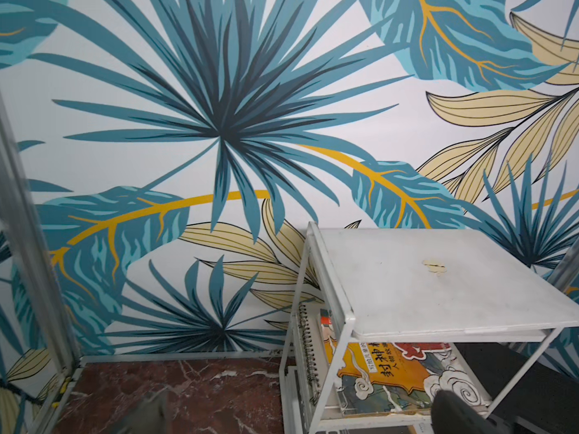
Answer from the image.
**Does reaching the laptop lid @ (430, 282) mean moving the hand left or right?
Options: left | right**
right

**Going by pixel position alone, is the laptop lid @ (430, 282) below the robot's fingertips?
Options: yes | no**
no

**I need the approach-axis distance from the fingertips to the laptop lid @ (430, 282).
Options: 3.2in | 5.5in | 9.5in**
9.5in

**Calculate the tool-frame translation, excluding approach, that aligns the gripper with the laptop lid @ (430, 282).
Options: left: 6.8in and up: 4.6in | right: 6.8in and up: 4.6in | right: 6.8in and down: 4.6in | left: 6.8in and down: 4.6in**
right: 6.8in and down: 4.6in

